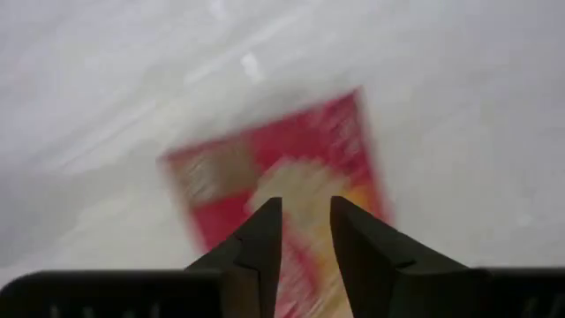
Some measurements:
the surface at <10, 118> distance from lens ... 14.8 centimeters.
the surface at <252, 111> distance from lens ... 15.4 centimeters.
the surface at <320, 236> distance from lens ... 15.1 centimeters.
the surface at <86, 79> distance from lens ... 14.6 centimeters.
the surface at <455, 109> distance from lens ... 15.8 centimeters.
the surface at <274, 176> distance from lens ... 14.7 centimeters.
